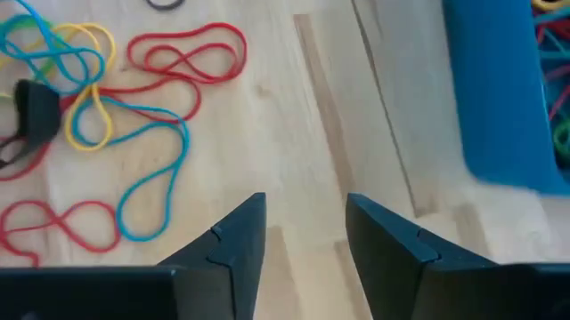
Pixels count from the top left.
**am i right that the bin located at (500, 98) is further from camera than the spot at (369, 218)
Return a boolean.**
True

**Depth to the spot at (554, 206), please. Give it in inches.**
Approx. 7.8 inches

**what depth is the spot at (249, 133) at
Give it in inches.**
Approx. 7.5 inches

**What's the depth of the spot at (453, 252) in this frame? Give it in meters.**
Approx. 0.064 meters

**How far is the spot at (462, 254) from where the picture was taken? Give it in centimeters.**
Approx. 6.4 centimeters

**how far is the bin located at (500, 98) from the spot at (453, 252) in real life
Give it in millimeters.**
Approx. 136 millimeters

